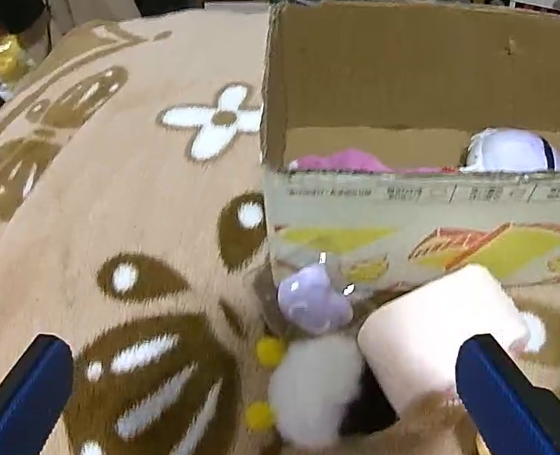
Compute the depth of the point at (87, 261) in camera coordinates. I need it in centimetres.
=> 30.2 cm.
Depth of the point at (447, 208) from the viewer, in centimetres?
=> 20.8 cm.
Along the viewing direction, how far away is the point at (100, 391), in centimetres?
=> 25.5 cm.
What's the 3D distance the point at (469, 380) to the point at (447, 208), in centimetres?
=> 11.9 cm.
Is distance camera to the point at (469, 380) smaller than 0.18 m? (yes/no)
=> Yes.
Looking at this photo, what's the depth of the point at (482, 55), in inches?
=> 11.6 in.
